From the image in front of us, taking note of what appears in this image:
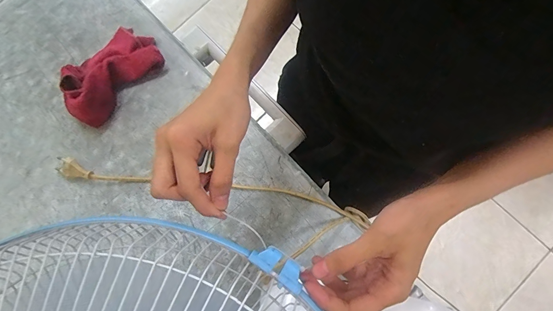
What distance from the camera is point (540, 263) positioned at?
1223 millimetres

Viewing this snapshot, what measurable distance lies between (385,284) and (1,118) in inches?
23.99

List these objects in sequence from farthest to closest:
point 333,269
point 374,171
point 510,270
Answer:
point 510,270
point 374,171
point 333,269

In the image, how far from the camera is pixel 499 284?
120.3 centimetres

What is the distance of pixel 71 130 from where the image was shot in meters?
0.487

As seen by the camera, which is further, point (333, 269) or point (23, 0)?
point (23, 0)

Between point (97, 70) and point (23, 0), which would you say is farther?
point (23, 0)

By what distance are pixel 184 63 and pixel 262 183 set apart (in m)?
0.239

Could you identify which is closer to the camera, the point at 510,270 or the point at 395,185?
the point at 395,185

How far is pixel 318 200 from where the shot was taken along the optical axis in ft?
1.492

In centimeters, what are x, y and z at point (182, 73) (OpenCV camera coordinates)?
(-15.3, -13.3, 51.1)

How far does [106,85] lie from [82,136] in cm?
9.1

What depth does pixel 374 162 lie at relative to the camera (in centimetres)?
50.3

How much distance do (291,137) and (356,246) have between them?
30.1 cm

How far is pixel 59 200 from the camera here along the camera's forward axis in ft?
1.518

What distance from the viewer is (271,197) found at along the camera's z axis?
17.99 inches

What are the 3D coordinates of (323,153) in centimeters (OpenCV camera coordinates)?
(8.1, -0.3, 53.3)

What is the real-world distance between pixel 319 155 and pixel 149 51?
0.324 m

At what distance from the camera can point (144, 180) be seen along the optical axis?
465mm

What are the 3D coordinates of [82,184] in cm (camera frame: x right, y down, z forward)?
(-29.6, 4.5, 46.7)

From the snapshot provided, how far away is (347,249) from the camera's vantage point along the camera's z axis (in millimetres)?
225

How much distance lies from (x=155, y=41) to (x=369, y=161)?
402 millimetres

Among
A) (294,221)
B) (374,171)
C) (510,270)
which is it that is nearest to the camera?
(294,221)
